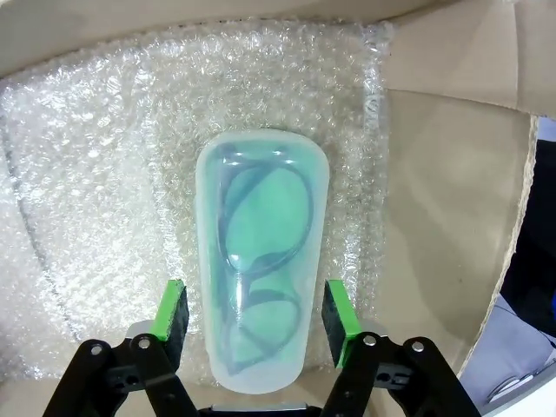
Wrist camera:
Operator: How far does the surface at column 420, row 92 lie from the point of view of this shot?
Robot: 12.2 centimetres
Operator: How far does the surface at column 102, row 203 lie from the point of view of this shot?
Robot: 15.5 centimetres
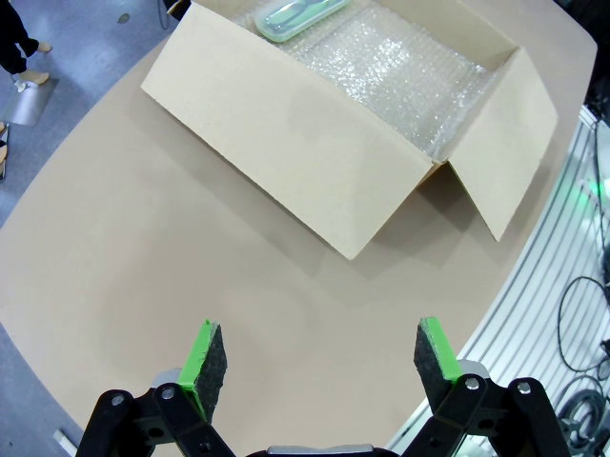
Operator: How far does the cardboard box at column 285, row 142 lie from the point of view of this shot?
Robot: 34.3 centimetres
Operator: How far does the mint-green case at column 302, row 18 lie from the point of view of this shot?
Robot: 41.7 centimetres
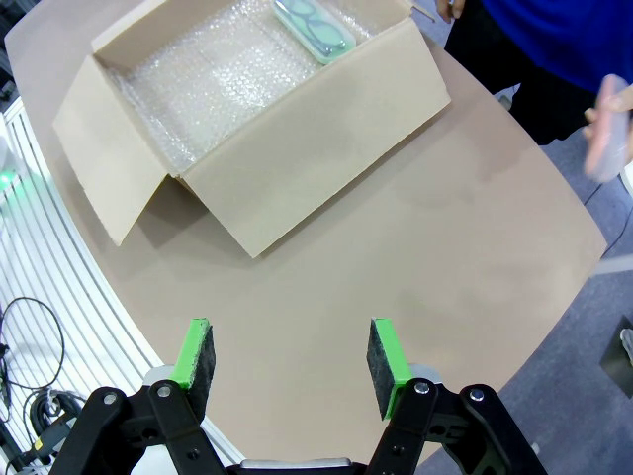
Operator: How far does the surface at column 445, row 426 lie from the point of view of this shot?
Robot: 9.3 centimetres
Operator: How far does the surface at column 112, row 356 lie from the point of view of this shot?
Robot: 55.3 centimetres
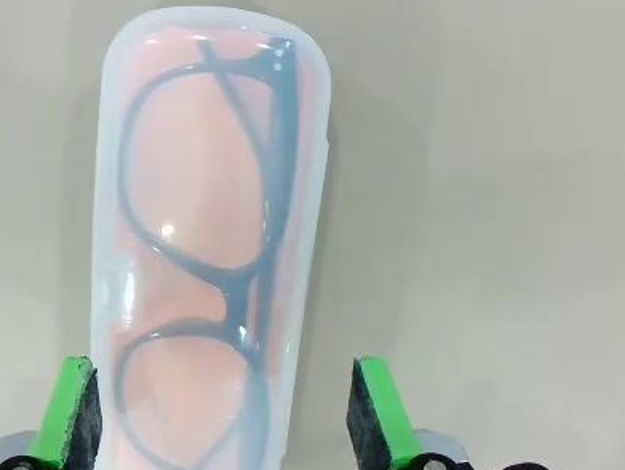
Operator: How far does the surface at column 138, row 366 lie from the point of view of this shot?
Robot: 17.8 centimetres
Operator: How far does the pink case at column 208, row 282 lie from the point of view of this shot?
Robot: 17.4 centimetres
